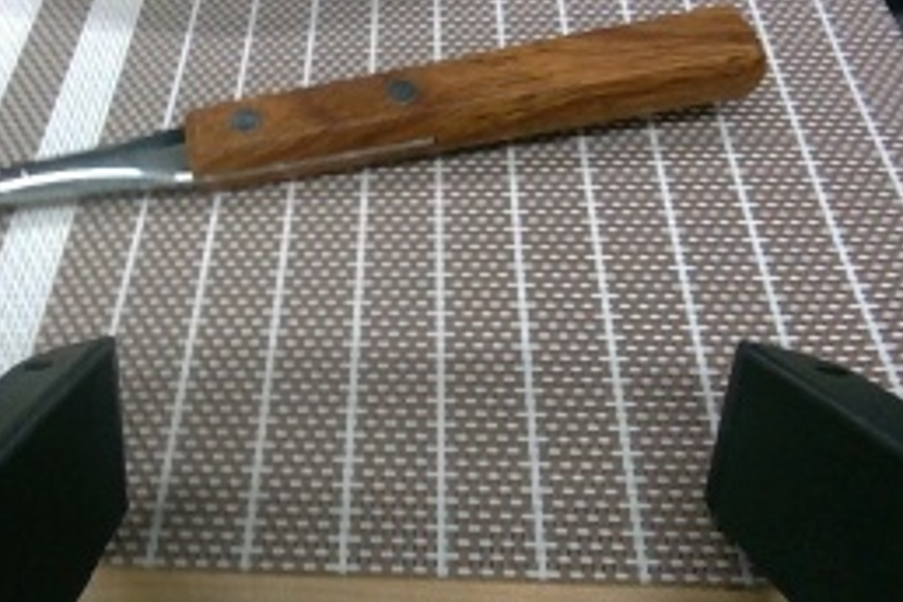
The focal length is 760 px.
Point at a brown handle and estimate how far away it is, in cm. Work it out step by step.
Position in the image: (596, 78)
Endpoints: (189, 157), (759, 45)
Apparent size = √((759 - 189)² + (157 - 45)²) = 581 px
Actual size ≈ 9.6 cm
Distance from the camera = focal length · actual size / apparent size = 760 · 9.6 / 581 = 12.6 cm
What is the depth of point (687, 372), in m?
0.109
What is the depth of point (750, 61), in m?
0.125
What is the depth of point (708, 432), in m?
0.105
